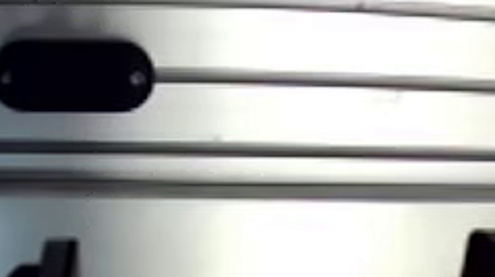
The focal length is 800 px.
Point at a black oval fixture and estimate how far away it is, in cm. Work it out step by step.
Location: (54, 75)
Opposite edges: (71, 40), (71, 110)
Size in the image = 110 − 40 = 70 px
True size ≈ 4.4 cm
Distance from the camera = focal length × true size / size in the image = 800 × 4.4 / 70 = 50.3 cm
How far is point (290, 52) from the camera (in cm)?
49.9
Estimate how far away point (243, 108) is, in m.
0.514
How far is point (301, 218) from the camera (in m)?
0.535
